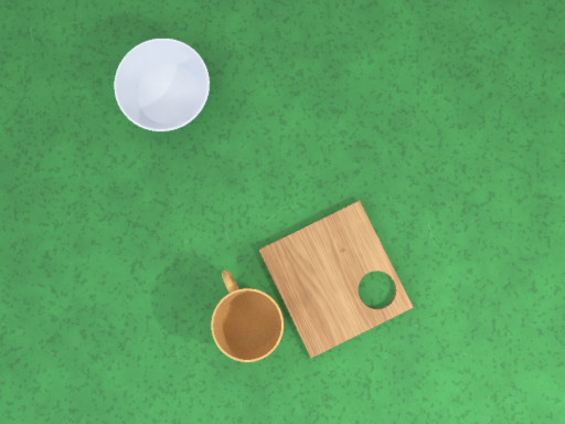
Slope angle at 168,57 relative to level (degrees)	64 deg
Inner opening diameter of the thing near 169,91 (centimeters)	12.6 cm
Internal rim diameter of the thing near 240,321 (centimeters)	8.7 cm
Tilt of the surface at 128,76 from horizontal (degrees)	67 deg
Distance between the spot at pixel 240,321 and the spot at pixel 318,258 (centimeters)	14.0 cm
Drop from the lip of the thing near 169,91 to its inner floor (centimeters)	4.4 cm
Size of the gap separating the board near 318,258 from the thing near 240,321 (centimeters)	1.1 cm
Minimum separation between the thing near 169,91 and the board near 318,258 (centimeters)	20.0 cm
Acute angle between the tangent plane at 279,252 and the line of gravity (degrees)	90 deg
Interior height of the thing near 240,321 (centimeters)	7.2 cm
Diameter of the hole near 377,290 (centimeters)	5.3 cm
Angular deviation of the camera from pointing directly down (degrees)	6 deg
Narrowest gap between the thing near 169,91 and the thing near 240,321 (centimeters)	20.4 cm
